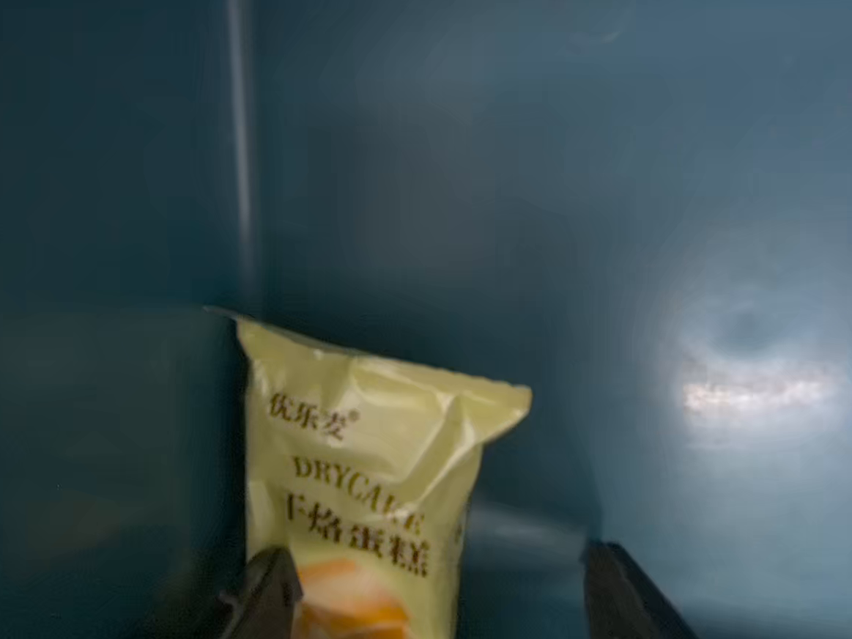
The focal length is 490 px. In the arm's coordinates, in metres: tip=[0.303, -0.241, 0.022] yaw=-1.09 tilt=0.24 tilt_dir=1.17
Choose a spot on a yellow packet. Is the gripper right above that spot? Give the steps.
Yellow packet: pixel (369, 432)
Spot straight below the gripper: (419, 563)
Error right in the picture ~ -0.006 m
Error up in the picture ~ 0.031 m
Picture right, in the arm's axes = (cos(yaw), sin(yaw)) = (cos(-1.09), sin(-1.09)) = (0.462, -0.887)
Picture up, in the arm's axes = (-sin(yaw), cos(yaw)) = (0.887, 0.462)
Move = error right * picture right + error up * picture up = -0.006 * (0.462, -0.887) + 0.031 * (0.887, 0.462) = (0.025, 0.020) m
Target = tip + move = (0.303, -0.241) + (0.025, 0.020) = (0.328, -0.221) m
Length of the move = sqrt(0.025**2 + 0.020**2) = 0.032 m
Lined up (within 0.02 m)? 0.032 >= 0.02, so no
